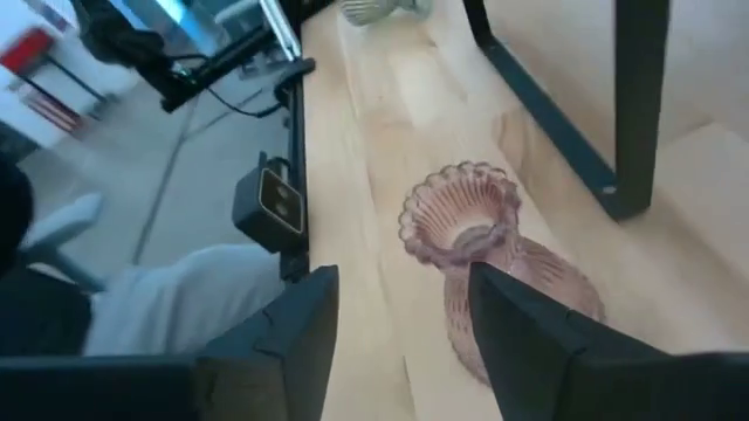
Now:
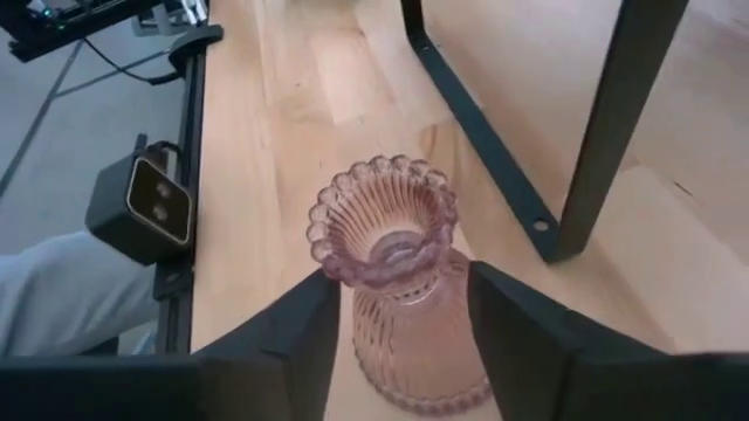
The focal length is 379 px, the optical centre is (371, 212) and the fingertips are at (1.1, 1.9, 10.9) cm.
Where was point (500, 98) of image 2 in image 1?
[564, 81]
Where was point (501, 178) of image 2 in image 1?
[568, 152]
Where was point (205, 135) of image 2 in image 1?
[307, 149]
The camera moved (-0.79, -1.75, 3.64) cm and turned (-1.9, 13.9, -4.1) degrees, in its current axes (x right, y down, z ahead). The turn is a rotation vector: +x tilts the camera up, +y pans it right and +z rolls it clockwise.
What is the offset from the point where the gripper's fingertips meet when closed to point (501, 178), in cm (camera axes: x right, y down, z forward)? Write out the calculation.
Match in image 1: (568, 152)
Lens distortion: small
Corrected for the turn = (568, 152) rotated by (1.9, -13.9, 4.1) degrees = (467, 155)
Parallax in x = 467 - 501 = -34 px
Pixels from centre = 467 - 371 = 96 px
Depth = (focal length * move right - pixels from centre * move ahead) / parallax = (379 * (-0.79) - 96 * 3.64) / (-34) = (-299.41 - 349.44) / (-34) = -648.85 / (-34) = 19.1 cm
Right of the camera = (x - centre x) * depth / focal length = (501 - 371) * 19.1 / 379 = 6.6 cm
Down from the camera = (y - centre y) * depth / focal length = (178 - 212) * 19.1 / 379 = -1.7 cm
From the fingertips = (right, down, depth) - fingertips = (6.6, -1.7, 19.1) - (1.1, 1.9, 10.9) = (5.5, -3.6, 8.2) cm
If I closed now, would that point be between the fingertips? no
